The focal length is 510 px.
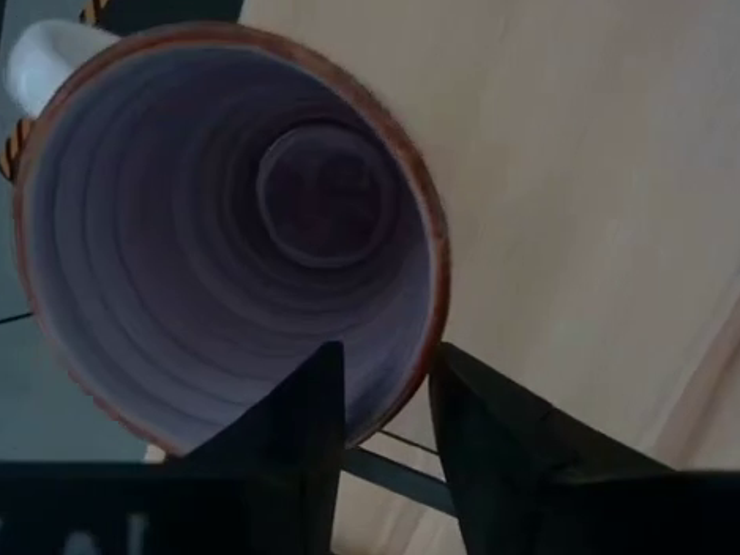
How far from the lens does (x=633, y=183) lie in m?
0.177

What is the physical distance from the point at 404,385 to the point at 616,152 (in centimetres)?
13.0

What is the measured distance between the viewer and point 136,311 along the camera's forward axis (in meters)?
0.120

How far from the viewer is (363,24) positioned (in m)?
0.177

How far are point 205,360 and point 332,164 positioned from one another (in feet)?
0.240

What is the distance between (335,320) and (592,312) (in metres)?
0.099

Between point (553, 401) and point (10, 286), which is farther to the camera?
point (10, 286)

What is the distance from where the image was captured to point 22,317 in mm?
1339

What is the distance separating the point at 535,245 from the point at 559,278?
1.5 cm

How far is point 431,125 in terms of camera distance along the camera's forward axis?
182mm

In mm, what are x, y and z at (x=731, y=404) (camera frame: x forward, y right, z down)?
(335, 232, 82)

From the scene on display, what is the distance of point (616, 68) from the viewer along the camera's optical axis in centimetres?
17.0

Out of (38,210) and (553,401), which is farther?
(553,401)

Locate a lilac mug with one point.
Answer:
(235, 229)

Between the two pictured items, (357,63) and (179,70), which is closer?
(179,70)

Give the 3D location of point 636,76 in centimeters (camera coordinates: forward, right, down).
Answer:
(17.0, 8.7, -6.6)

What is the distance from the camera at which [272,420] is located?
0.070 m

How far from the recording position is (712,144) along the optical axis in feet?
0.561
